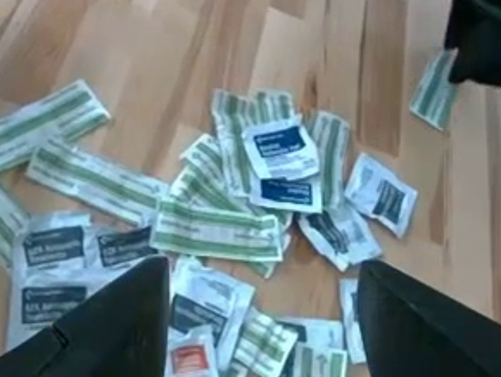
<question>how wide the small white packet at pixel column 282, row 151 is (inches)? No need to be exact. Number only.</question>
<answer>2</answer>
